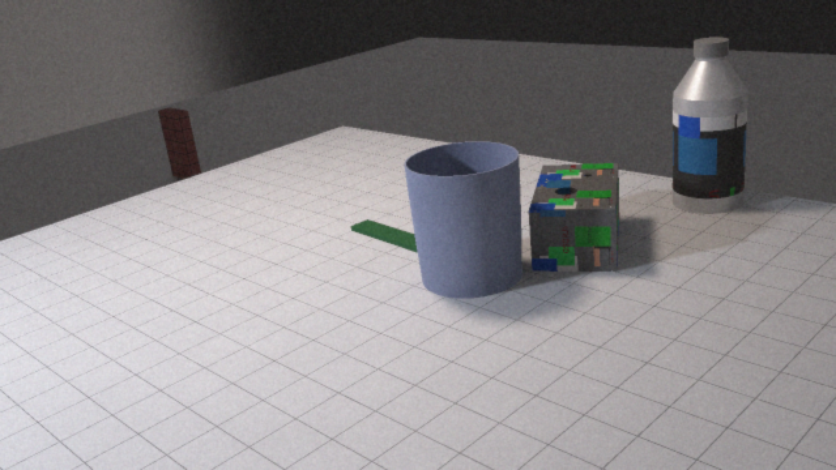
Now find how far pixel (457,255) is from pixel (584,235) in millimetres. 109 mm
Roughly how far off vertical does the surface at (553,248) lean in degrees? 0 degrees
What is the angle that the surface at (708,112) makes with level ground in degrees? 90 degrees
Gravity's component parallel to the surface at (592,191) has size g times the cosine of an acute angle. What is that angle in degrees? 90 degrees
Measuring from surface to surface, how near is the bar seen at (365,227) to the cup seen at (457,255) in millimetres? 20 mm
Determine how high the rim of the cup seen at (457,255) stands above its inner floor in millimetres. 102 mm
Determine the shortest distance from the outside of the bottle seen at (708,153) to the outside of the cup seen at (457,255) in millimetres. 184 mm
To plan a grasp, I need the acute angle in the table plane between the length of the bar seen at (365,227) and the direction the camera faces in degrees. 40 degrees
